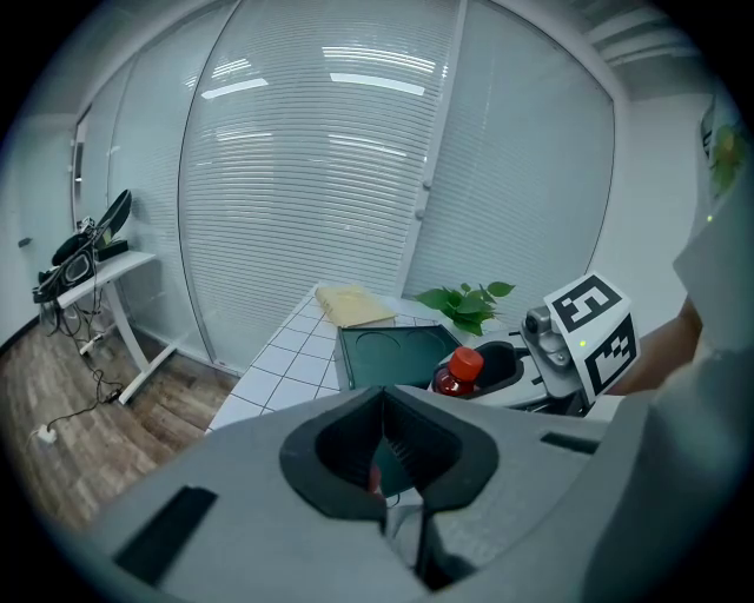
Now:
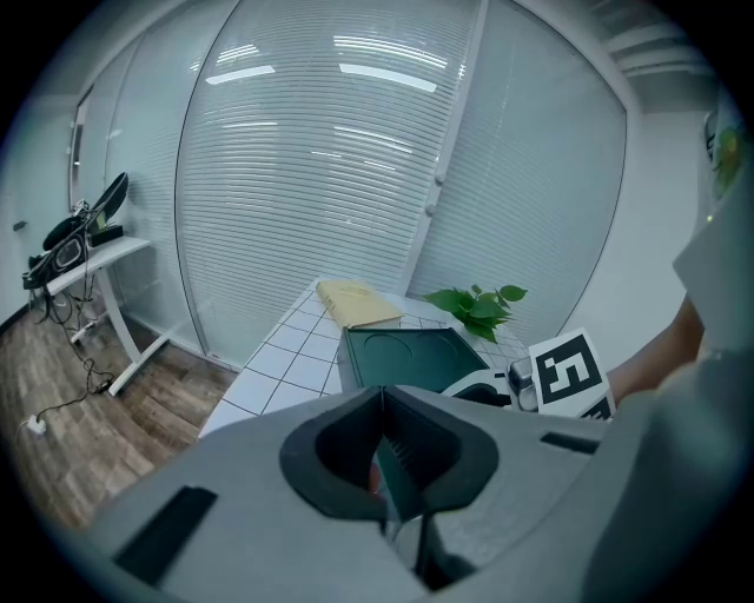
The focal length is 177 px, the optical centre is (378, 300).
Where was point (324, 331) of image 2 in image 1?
[322, 332]
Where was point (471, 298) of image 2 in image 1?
[460, 296]
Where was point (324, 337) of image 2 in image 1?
[322, 338]
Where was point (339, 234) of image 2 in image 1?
[335, 242]
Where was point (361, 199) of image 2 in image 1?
[356, 206]
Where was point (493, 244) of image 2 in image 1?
[484, 243]
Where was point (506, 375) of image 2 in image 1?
moved
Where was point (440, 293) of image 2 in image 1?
[429, 293]
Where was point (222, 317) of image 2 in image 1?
[227, 325]
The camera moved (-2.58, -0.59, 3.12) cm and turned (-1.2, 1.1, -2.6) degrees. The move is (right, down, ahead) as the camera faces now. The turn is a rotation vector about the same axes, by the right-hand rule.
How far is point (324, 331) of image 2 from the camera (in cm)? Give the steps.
Same point in image 1: (322, 332)
Lens distortion: small
Corrected for the turn = (322, 332) rotated by (1.2, -1.1, 2.6) degrees = (317, 326)
Parallax in x = 317 - 324 = -7 px, too small to triangulate
Estimated depth ≈ 38.9 cm
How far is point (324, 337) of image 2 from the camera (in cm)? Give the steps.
Same point in image 1: (322, 338)
Lens distortion: small
Corrected for the turn = (322, 338) rotated by (1.2, -1.1, 2.6) degrees = (317, 332)
Parallax in x = 317 - 324 = -7 px, too small to triangulate
Estimated depth ≈ 37.1 cm
